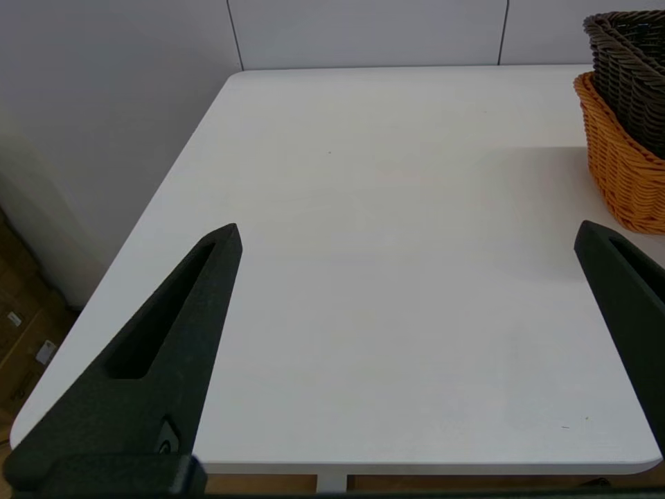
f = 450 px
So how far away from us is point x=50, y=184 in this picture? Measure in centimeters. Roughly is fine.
Around 101cm.
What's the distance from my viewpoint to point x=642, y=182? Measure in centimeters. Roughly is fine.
It's about 35cm away.
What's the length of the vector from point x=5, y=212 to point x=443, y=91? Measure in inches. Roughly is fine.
Approximately 40in.
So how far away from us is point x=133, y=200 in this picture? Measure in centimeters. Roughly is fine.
Somewhere near 93cm.
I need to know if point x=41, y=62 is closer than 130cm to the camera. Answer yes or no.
Yes
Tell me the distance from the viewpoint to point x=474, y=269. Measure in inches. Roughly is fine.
Maybe 15in.
